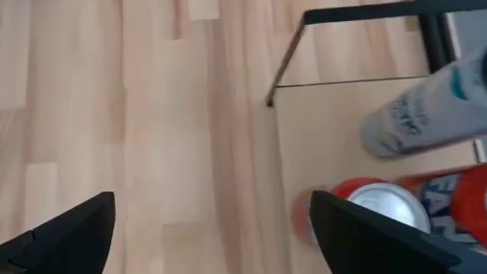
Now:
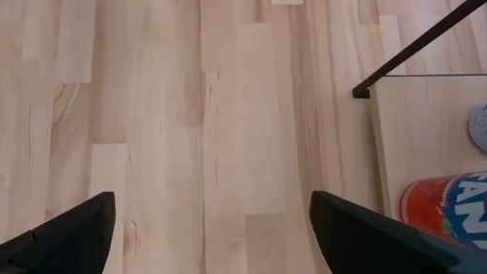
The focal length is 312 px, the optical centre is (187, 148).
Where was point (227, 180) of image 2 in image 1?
[146, 193]
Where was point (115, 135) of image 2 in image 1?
[46, 155]
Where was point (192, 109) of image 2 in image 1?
[114, 127]
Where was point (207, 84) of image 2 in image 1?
[128, 103]
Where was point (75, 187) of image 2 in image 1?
[12, 205]
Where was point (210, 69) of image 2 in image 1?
[131, 88]
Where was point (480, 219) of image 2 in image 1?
hidden
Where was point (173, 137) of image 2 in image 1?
[97, 154]
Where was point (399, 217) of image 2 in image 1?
[293, 224]
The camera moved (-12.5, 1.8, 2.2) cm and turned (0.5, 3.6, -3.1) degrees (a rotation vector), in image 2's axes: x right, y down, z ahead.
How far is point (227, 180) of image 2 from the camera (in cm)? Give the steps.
Match in image 1: (146, 193)
Lens distortion: small
Corrected for the turn = (146, 193) rotated by (-0.5, -3.6, 3.1) degrees = (123, 193)
Disparity in x = 123 - 227 = -104 px
Pixels from centre = 123 - 187 = -64 px
Depth = (focal length · move right - pixels from centre · move ahead) / disparity = (312 · (-12.5) - (-64) · 2.2) / (-104) = (-3900 - (-140.8)) / (-104) = -3759.2 / (-104) = 36.1 cm
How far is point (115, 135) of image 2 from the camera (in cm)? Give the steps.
Match in image 1: (46, 155)
Lens distortion: small
Corrected for the turn = (46, 155) rotated by (-0.5, -3.6, 3.1) degrees = (21, 150)
Disparity in x = 21 - 115 = -94 px
Pixels from centre = 21 - 187 = -166 px
Depth = (focal length · move right - pixels from centre · move ahead) / disparity = (312 · (-12.5) - (-166) · 2.2) / (-94) = (-3900 - (-365.2)) / (-94) = -3534.8 / (-94) = 37.6 cm
